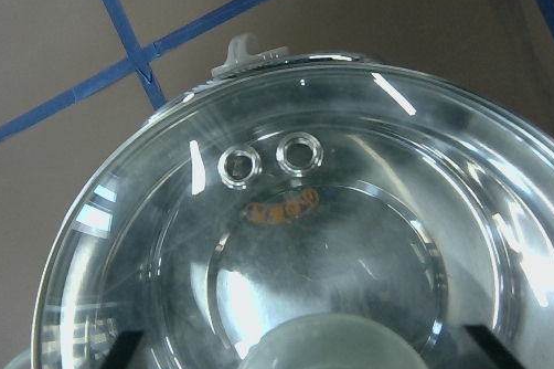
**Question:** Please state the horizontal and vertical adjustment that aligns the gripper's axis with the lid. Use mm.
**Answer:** right by 73 millimeters, up by 24 millimeters

